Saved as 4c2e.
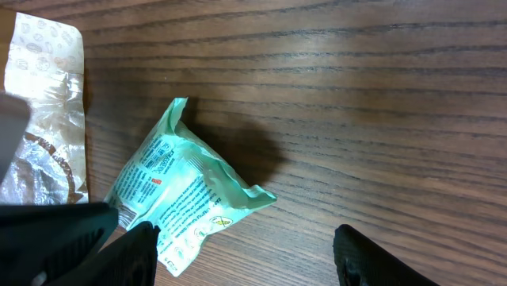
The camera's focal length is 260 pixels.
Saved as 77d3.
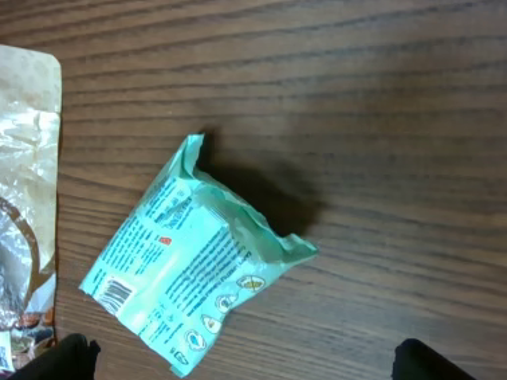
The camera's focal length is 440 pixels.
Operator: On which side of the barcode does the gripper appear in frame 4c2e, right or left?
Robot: right
